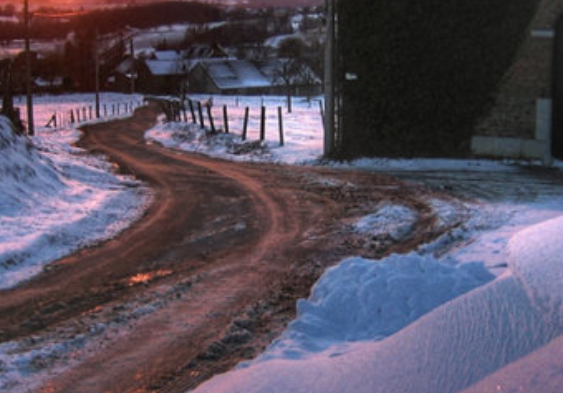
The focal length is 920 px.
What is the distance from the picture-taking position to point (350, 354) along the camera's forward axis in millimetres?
7360

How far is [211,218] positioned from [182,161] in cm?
1025

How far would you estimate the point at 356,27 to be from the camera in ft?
78.7

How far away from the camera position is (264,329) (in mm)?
9281

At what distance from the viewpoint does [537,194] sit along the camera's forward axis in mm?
17577

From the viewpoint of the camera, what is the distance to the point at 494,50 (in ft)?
74.6

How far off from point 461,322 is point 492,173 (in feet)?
50.4

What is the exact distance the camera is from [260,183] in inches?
820

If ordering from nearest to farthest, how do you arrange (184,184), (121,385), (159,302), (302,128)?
(121,385) < (159,302) < (184,184) < (302,128)

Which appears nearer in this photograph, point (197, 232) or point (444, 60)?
point (197, 232)

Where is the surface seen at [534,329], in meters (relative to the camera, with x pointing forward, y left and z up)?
(5.88, -1.61, -0.84)

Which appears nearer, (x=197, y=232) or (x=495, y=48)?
(x=197, y=232)

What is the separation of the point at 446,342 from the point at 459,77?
17.8 metres

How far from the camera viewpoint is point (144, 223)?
627 inches

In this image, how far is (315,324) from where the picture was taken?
28.7 ft

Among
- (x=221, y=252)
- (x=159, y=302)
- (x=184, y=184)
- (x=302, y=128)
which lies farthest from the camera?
(x=302, y=128)

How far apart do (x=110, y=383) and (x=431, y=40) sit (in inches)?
675

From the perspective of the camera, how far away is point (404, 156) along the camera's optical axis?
78.9 ft

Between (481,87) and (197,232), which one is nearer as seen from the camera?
(197,232)

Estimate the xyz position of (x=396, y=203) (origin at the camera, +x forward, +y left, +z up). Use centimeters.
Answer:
(1709, -214, -12)

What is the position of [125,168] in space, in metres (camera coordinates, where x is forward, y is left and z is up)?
(24.83, 4.24, 0.76)

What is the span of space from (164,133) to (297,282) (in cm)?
2761

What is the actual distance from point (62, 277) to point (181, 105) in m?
39.5
